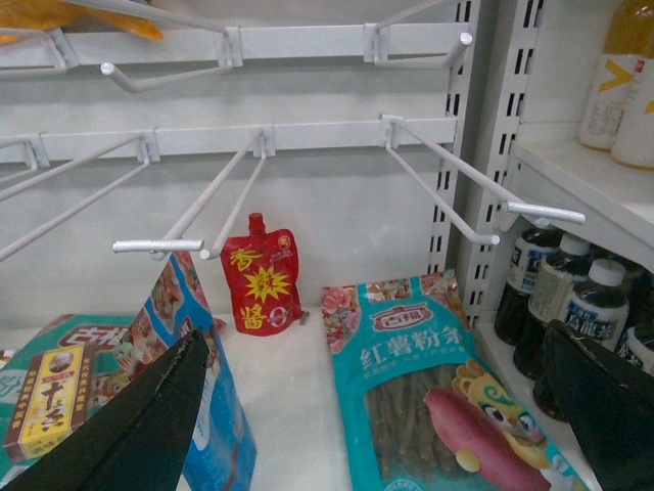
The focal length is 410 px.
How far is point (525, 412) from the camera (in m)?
0.418
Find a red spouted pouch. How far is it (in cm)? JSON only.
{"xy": [264, 286], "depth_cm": 54.0}
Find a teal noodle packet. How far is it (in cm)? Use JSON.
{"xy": [435, 399], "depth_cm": 41.0}
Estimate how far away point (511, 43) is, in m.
0.467
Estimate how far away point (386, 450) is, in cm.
38.7
